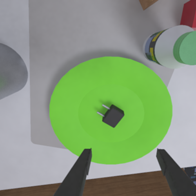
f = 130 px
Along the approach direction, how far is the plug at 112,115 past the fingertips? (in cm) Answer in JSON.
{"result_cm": 11.0}
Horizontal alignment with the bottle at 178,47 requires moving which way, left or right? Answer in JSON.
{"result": "right"}
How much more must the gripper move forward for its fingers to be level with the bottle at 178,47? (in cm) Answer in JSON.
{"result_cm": 2.8}
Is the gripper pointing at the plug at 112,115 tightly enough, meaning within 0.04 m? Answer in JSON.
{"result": true}
